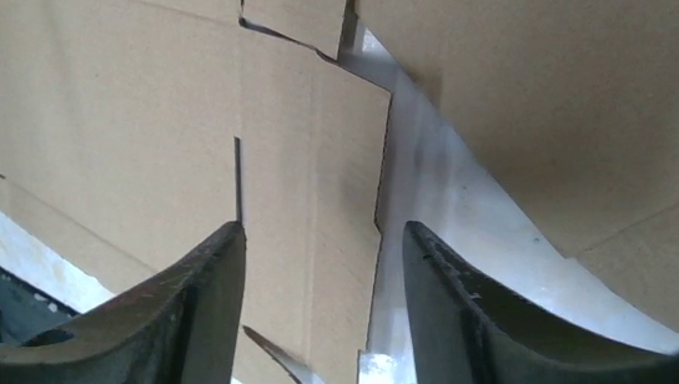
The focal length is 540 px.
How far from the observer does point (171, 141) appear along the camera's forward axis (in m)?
0.217

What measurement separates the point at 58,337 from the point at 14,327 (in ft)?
1.401

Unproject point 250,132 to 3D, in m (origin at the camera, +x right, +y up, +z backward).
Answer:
(-0.031, 0.021, -0.190)

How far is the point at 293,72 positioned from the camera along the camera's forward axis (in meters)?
0.167

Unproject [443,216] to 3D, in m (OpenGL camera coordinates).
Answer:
(0.031, -0.007, -0.159)

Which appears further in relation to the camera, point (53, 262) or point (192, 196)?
point (53, 262)

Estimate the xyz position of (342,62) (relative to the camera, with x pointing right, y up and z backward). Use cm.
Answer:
(0.1, 3.8, -15.5)

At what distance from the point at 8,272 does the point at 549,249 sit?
15.75 inches

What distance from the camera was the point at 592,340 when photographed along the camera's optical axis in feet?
0.246

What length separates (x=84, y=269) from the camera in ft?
1.040

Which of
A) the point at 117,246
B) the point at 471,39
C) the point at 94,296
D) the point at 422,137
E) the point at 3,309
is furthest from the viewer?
the point at 3,309

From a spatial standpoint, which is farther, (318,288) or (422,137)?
(318,288)

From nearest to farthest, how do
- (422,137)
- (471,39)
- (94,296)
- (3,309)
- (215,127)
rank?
(471,39) → (422,137) → (215,127) → (94,296) → (3,309)

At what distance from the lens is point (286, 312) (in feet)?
0.734

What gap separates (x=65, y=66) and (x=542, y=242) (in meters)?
0.211

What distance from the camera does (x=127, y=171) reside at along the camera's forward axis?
0.245 metres

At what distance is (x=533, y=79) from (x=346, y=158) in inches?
2.55

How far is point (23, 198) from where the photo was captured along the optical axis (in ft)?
1.066

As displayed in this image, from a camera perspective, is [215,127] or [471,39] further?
[215,127]

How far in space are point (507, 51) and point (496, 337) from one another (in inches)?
2.96

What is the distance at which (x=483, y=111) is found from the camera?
0.445 feet

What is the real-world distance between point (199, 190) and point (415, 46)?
0.390 feet

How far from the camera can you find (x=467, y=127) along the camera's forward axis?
140mm
